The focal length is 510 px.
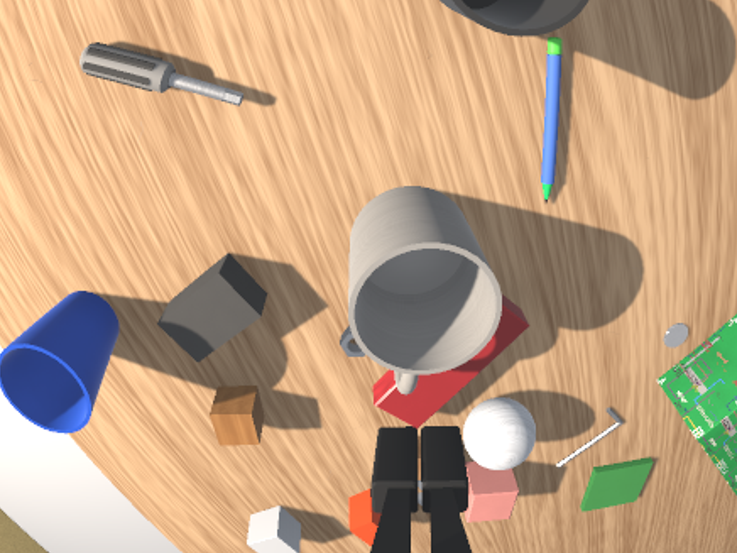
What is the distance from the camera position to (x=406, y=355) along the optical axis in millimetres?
278

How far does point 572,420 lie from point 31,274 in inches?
17.84

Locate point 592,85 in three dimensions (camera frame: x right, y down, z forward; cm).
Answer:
(13.3, -11.9, 27.8)

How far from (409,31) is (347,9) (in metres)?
0.04

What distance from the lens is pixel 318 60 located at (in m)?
0.27

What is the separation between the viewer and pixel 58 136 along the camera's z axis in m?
0.28

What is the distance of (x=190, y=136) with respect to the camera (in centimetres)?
29.0

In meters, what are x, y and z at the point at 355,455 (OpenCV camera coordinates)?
(-0.012, 0.151, 0.417)

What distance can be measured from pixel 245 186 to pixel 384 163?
0.09 m

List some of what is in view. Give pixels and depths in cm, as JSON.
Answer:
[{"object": "screwdriver", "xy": [146, 73], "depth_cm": 25.3}, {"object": "ball", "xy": [499, 433], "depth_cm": 34.5}, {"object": "nut", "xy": [349, 345], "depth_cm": 35.6}, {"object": "block", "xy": [448, 381], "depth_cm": 35.0}, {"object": "pen", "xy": [551, 114], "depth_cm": 27.9}, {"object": "mug", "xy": [420, 288], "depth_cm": 33.8}]

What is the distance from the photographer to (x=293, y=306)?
1.137 feet

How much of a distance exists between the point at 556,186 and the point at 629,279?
0.10 m

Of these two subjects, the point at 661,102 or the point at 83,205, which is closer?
the point at 661,102

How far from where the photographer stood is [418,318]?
0.31m

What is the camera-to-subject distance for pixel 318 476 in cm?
42.8

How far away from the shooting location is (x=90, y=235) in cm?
31.6
